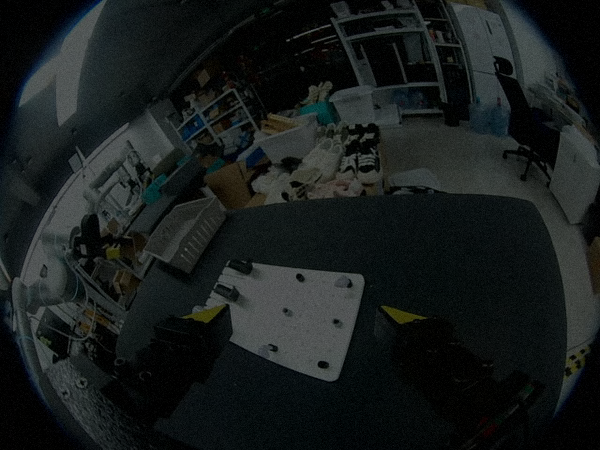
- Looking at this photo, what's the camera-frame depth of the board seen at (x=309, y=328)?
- It's about 0.8 feet away.
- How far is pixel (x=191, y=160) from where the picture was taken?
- Maybe 4.3 feet.
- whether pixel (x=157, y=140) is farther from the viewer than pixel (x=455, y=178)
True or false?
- True
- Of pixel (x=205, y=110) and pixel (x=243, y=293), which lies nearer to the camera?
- That would be pixel (x=243, y=293).
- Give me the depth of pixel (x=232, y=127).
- 10.8 feet.
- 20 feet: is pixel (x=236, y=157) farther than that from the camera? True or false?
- False
